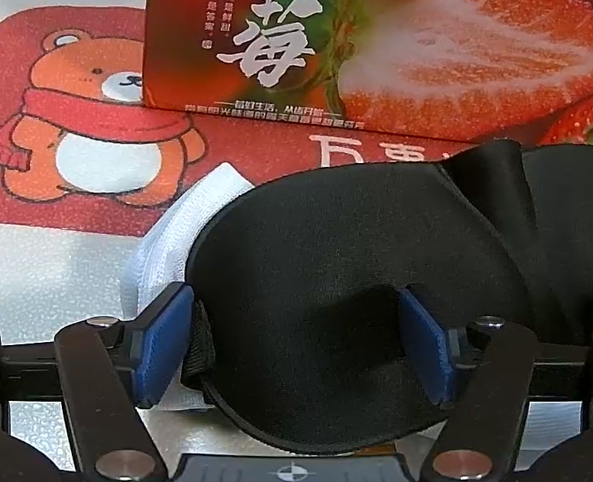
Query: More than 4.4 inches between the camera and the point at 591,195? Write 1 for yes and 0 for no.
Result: 1
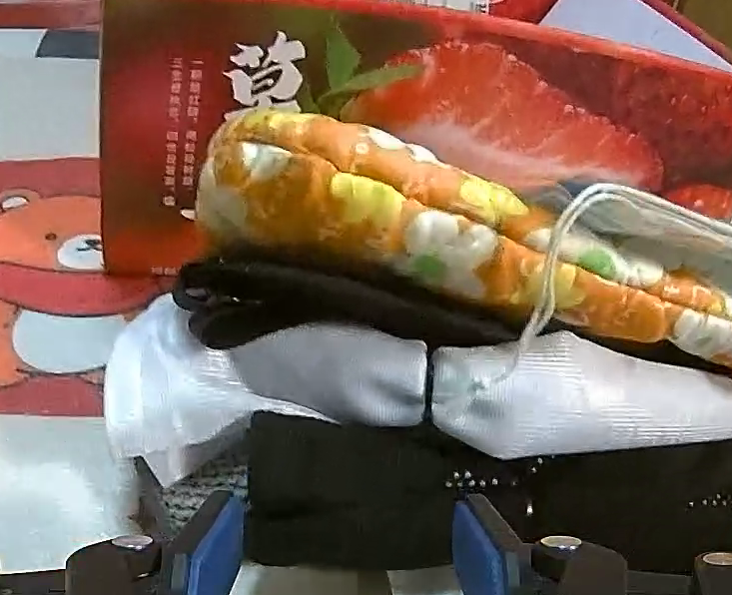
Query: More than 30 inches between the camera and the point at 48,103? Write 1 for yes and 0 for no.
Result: 0
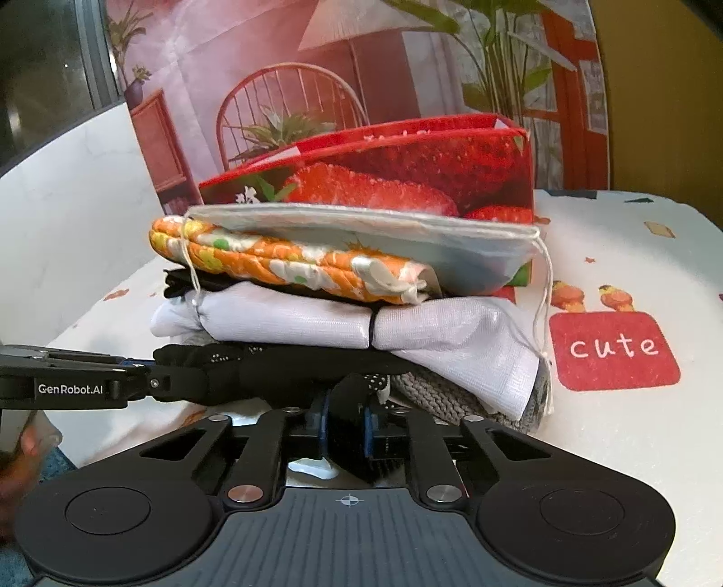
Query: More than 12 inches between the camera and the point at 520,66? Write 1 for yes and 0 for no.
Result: 1
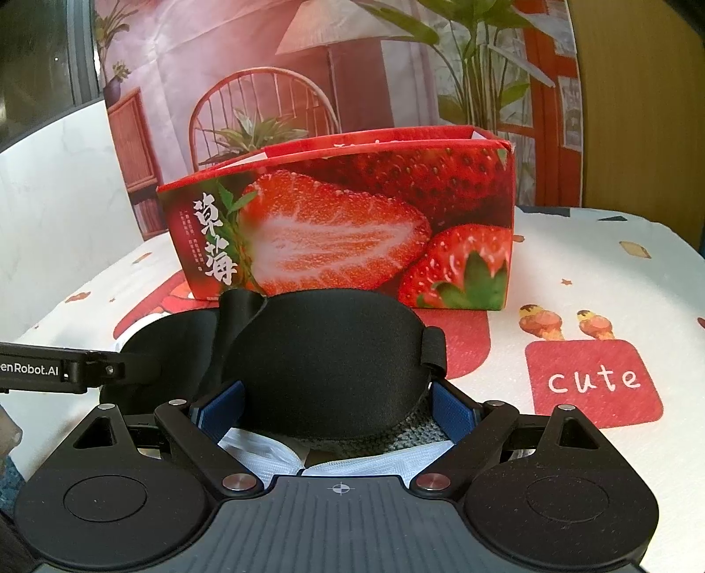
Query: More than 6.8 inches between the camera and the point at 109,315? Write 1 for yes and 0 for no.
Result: 1
